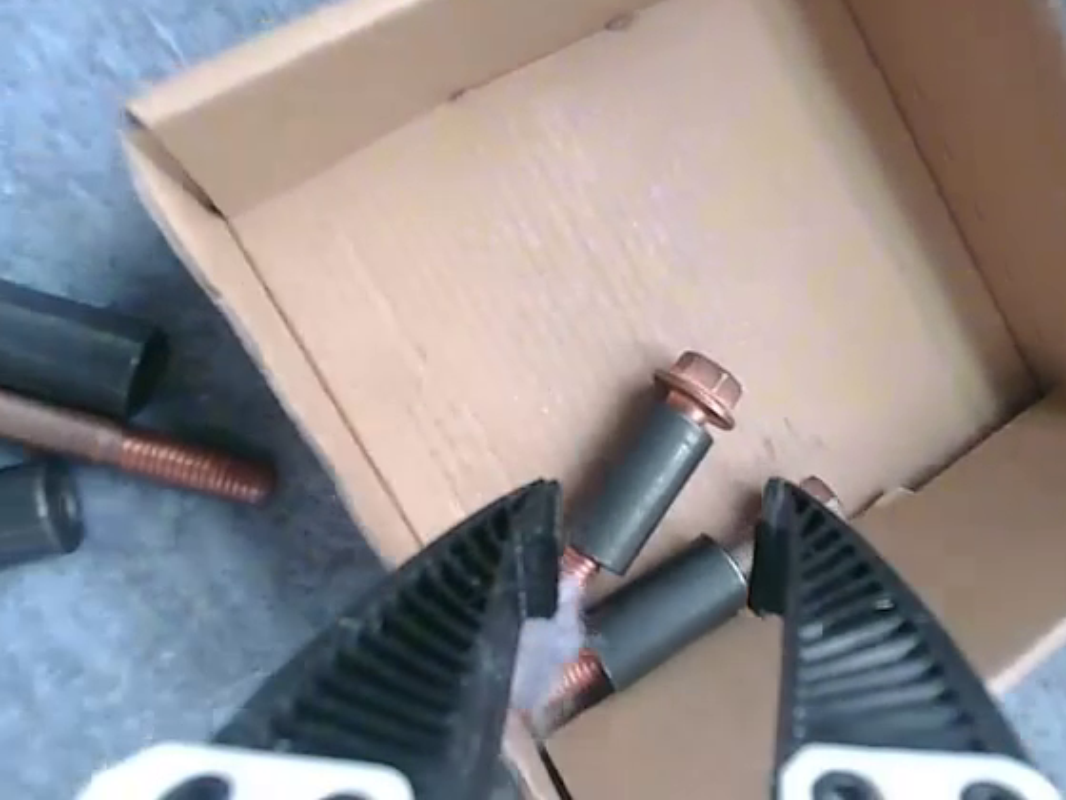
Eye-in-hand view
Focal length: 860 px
I'm curious how wide the copper bolt at x=699, y=389 is. Tell me briefly. Answer: About 16 mm, judging by the image.
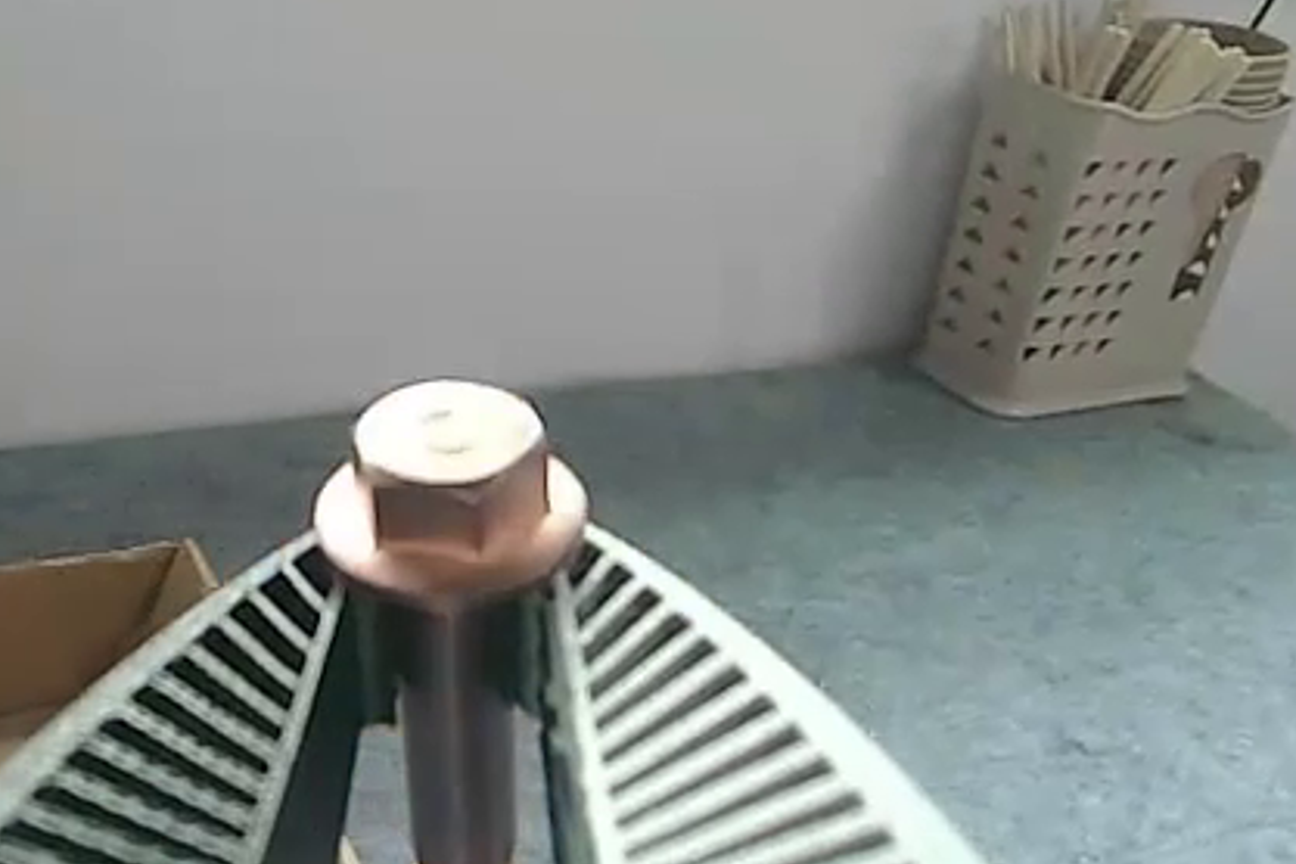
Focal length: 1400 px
I'm curious how wide the slotted basket at x=1104, y=212 is. Tell me briefly. Answer: About 140 mm, judging by the image.
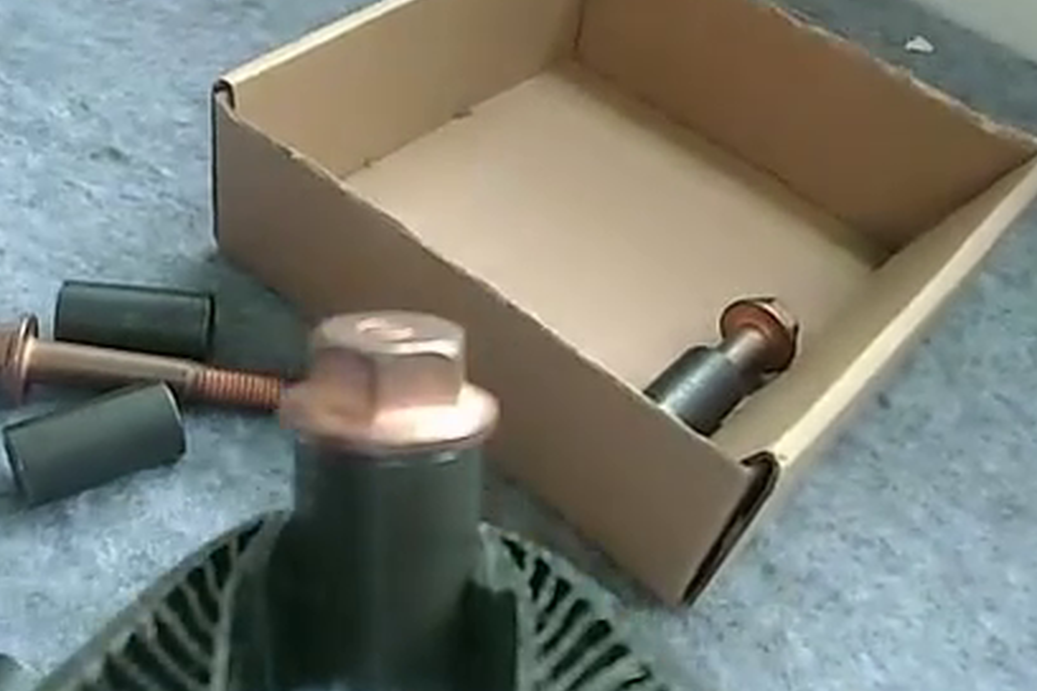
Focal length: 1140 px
I'm curious how wide the short dark metal sleeve at x=69, y=453 is. Tell me briefly. Answer: About 17 mm, judging by the image.
